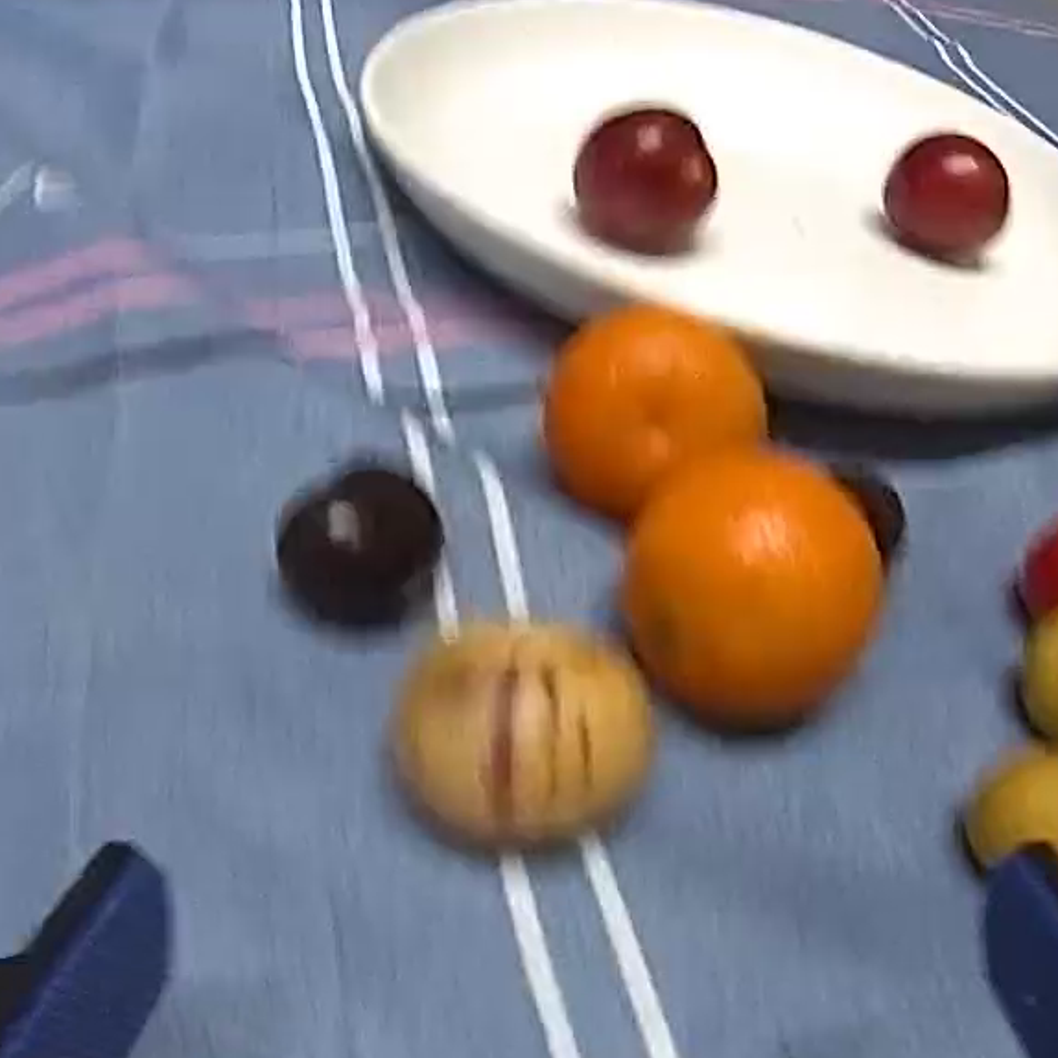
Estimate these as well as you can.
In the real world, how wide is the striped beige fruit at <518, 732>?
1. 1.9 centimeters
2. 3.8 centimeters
2. 3.8 centimeters
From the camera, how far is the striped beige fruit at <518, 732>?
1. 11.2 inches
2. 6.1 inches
2. 6.1 inches
